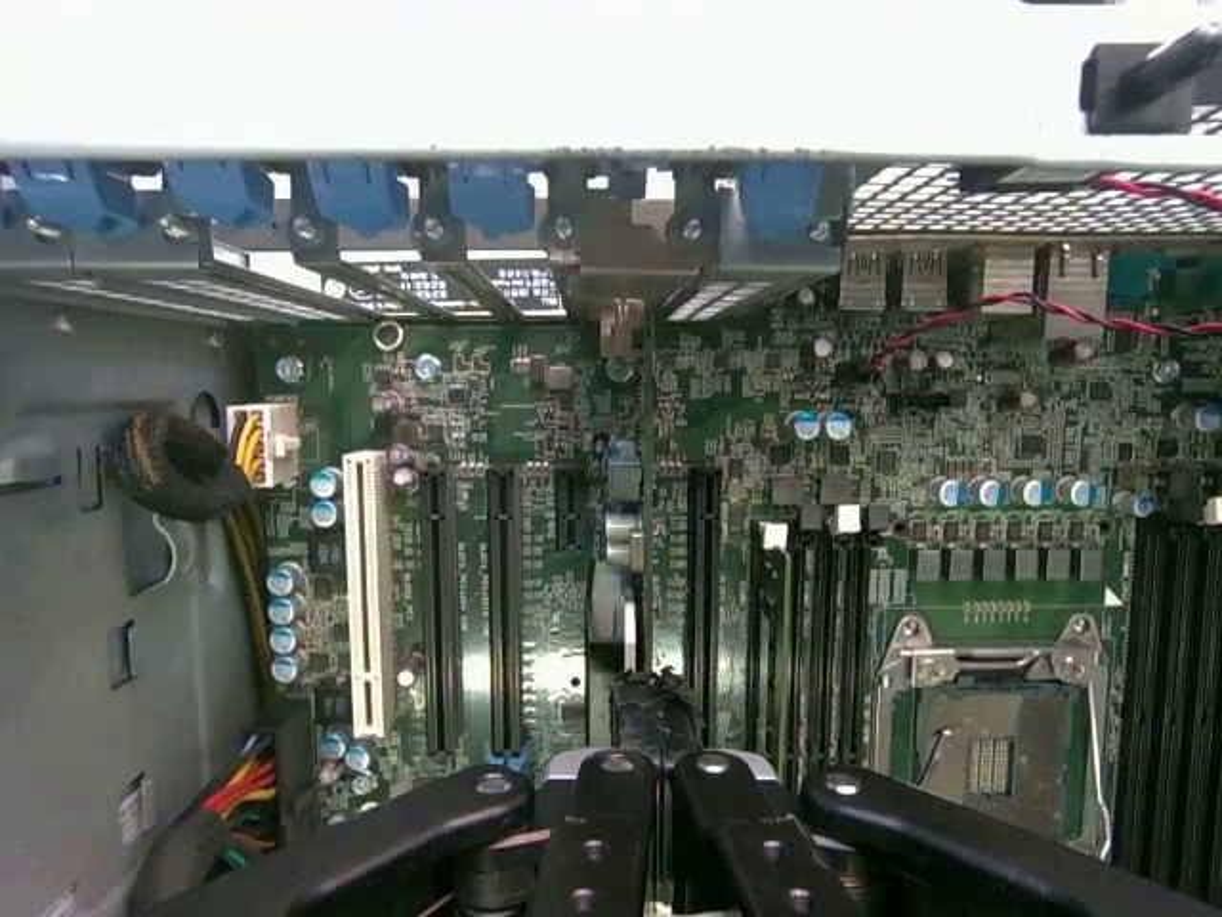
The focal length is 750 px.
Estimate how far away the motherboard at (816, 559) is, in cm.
23.7
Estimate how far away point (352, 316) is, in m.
0.209
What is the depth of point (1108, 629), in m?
0.241
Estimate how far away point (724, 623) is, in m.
0.237
